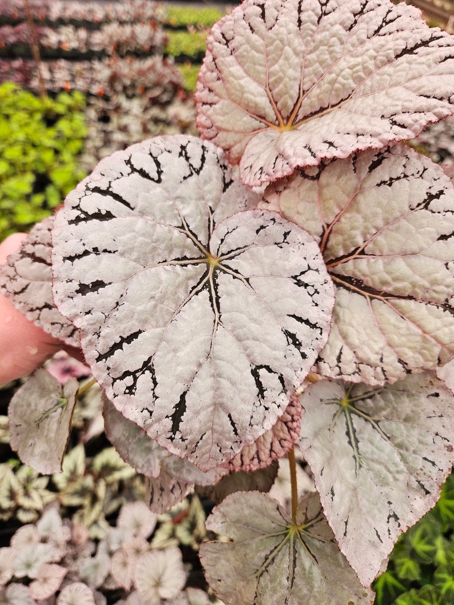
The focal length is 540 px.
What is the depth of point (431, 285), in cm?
23.4
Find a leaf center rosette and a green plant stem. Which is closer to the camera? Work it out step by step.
Leaf center rosette: at (188, 295), depth ≈ 23.8 cm
Green plant stem: at (293, 483), depth ≈ 29.6 cm
Comparison: 23.8 < 29.6
Answer: leaf center rosette
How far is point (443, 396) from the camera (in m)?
0.264
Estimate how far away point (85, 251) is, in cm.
22.1
